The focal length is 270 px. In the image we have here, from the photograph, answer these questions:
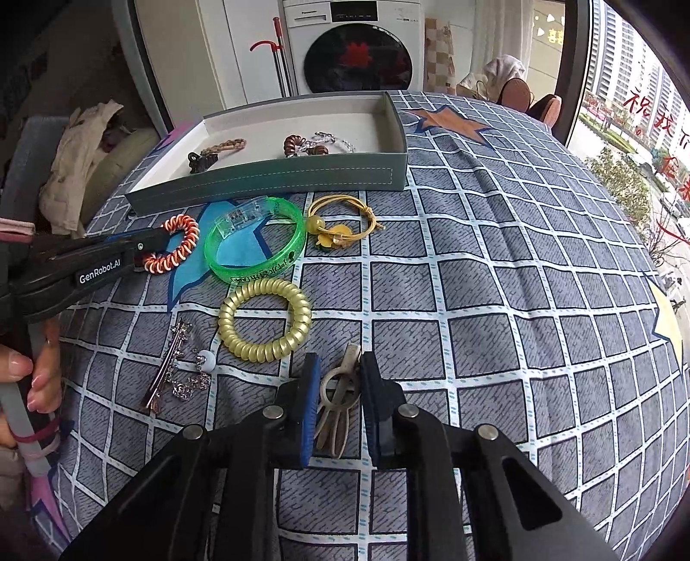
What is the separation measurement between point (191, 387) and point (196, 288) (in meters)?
0.071

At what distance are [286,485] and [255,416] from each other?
0.057 meters

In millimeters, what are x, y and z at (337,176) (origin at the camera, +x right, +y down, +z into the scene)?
(0, -93, 195)

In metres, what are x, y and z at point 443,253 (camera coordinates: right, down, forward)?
(0.068, -0.026, 0.161)

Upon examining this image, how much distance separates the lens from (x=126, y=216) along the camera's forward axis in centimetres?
23.4

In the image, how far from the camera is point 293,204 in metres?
0.185

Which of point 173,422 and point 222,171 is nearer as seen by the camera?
point 173,422

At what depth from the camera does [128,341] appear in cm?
14.7

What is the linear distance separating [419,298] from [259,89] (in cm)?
136.5

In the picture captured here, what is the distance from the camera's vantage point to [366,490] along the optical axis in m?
0.097

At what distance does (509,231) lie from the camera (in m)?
0.170

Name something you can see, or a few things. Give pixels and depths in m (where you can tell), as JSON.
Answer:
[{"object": "quilt", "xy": [496, 281], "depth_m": 0.148}, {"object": "beige hair tie", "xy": [341, 389]}]

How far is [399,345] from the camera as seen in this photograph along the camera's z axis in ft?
0.439

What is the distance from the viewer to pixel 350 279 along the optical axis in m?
0.160

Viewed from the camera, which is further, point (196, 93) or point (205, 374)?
point (196, 93)

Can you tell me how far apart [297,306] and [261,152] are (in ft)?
0.697

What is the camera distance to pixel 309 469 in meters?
0.104

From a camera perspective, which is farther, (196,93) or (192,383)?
(196,93)
